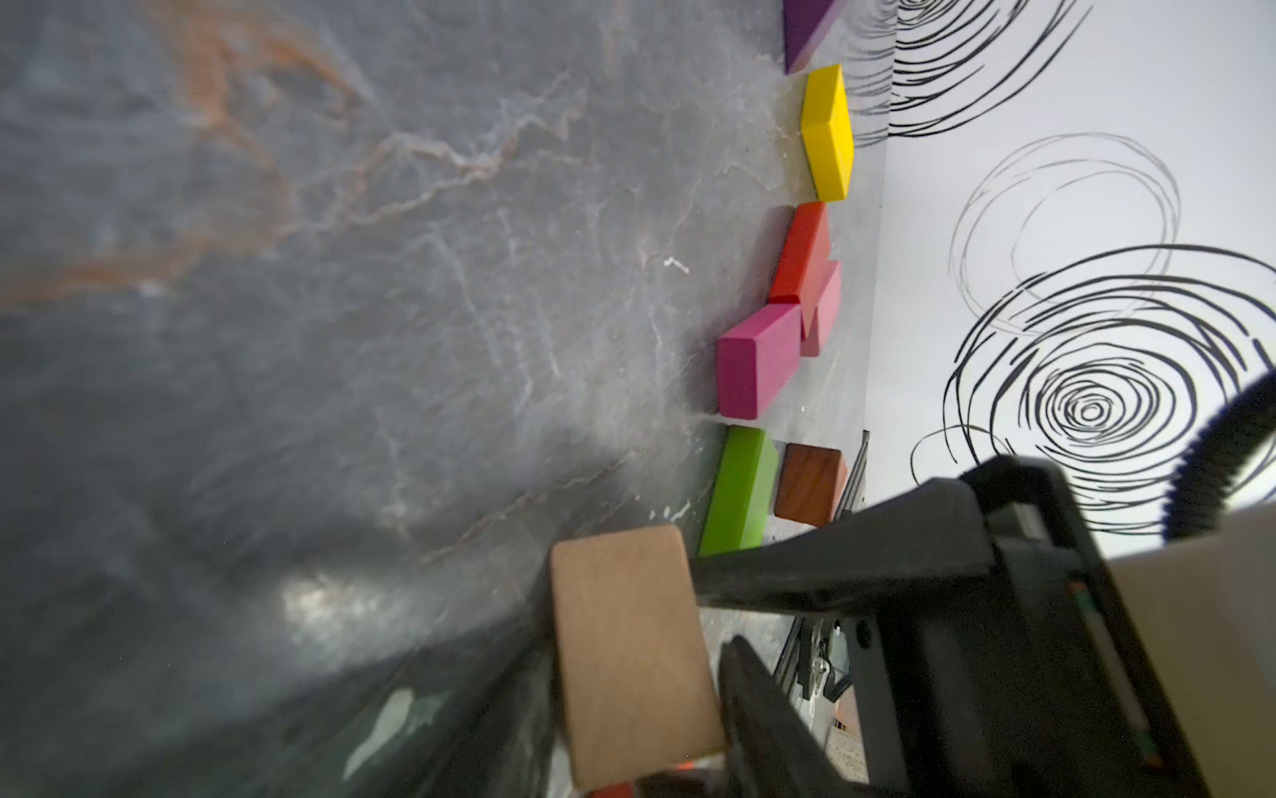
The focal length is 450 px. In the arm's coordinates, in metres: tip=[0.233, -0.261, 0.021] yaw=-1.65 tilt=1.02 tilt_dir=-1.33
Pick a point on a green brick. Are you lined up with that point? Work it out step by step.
Green brick: pixel (751, 458)
Spot straight below the gripper: (633, 656)
Error right in the picture ≈ 0.090 m
Error up in the picture ≈ 0.015 m
Picture right, in the arm's axes = (cos(yaw), sin(yaw)) = (cos(-1.65), sin(-1.65)) = (-0.079, -0.997)
Picture up, in the arm's axes = (-sin(yaw), cos(yaw)) = (0.997, -0.079)
Move = error right × picture right + error up × picture up = 0.090 × (-0.079, -0.997) + 0.015 × (0.997, -0.079) = (0.008, -0.091) m
New position = tip + move = (0.233, -0.261) + (0.008, -0.091) = (0.241, -0.352) m
Distance to move = √(0.008² + (-0.091)²) = 0.091 m
Lined up (within 0.02 m)? 0.091 ≥ 0.02, so no
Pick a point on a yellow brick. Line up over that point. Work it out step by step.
Yellow brick: pixel (826, 114)
Spot straight below the gripper: (633, 656)
Error right in the picture ≈ 0.177 m
Error up in the picture ≈ 0.153 m
Picture right, in the arm's axes = (cos(yaw), sin(yaw)) = (cos(-1.65), sin(-1.65)) = (-0.079, -0.997)
Picture up, in the arm's axes = (-sin(yaw), cos(yaw)) = (0.997, -0.079)
Move = error right × picture right + error up × picture up = 0.177 × (-0.079, -0.997) + 0.153 × (0.997, -0.079) = (0.139, -0.189) m
New position = tip + move = (0.233, -0.261) + (0.139, -0.189) = (0.372, -0.450) m
Distance to move = √(0.139² + (-0.189)²) = 0.235 m
Already lined up (within 0.02 m)? 0.235 ≥ 0.02, so no
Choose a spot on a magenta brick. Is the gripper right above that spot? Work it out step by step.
Magenta brick: pixel (759, 347)
Spot straight below the gripper: (633, 656)
Error right in the picture ≈ 0.085 m
Error up in the picture ≈ 0.055 m
Picture right, in the arm's axes = (cos(yaw), sin(yaw)) = (cos(-1.65), sin(-1.65)) = (-0.079, -0.997)
Picture up, in the arm's axes = (-sin(yaw), cos(yaw)) = (0.997, -0.079)
Move = error right × picture right + error up × picture up = 0.085 × (-0.079, -0.997) + 0.055 × (0.997, -0.079) = (0.048, -0.089) m
New position = tip + move = (0.233, -0.261) + (0.048, -0.089) = (0.281, -0.350) m
Distance to move = √(0.048² + (-0.089)²) = 0.101 m
Lined up (within 0.02 m)? 0.101 ≥ 0.02, so no
